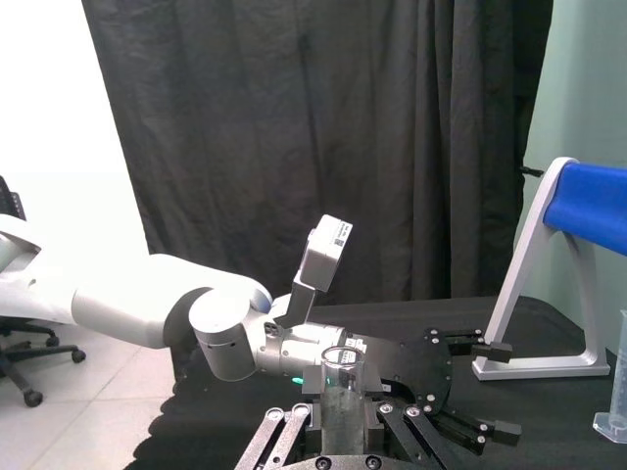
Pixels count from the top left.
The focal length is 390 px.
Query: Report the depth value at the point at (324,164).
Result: 114.6 centimetres
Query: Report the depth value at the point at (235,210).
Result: 123.9 centimetres
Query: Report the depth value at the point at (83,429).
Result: 146.1 centimetres
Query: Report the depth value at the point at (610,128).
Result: 85.8 centimetres
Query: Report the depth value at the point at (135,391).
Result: 166.6 centimetres
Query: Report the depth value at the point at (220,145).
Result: 118.6 centimetres
